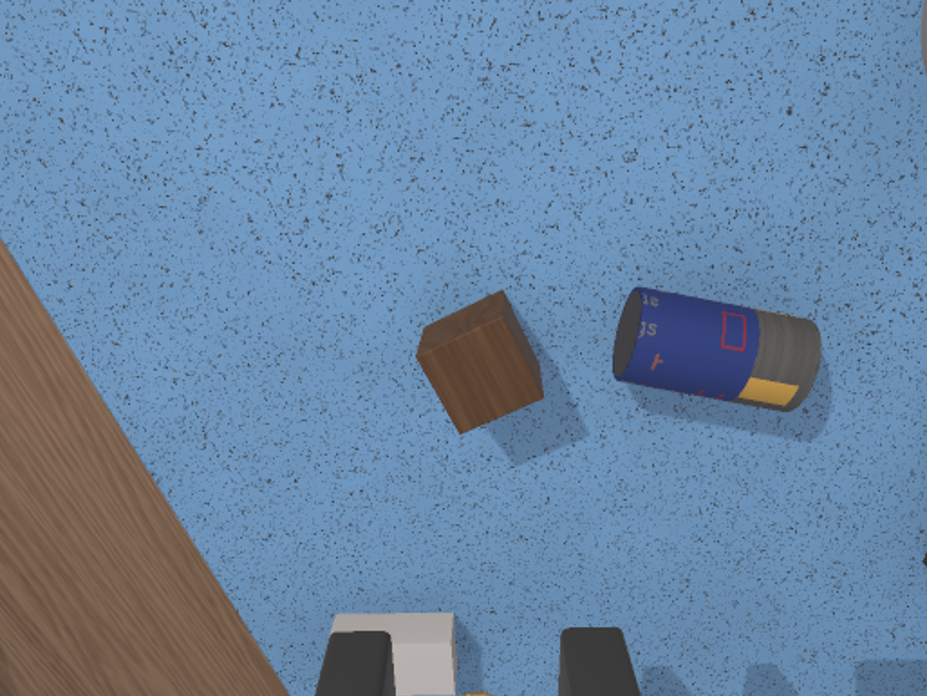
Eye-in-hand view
how much left or right till im lined up with the cube at (479, 362)
In inches, please.
Answer: Around 0.1 inches right.
how much left or right till im lined up with the point at (176, 369)
In inches, please.
Answer: Around 4.5 inches left.
how much left or right till im lined up with the block at (414, 648)
In inches, please.
Answer: Around 1.0 inches left.
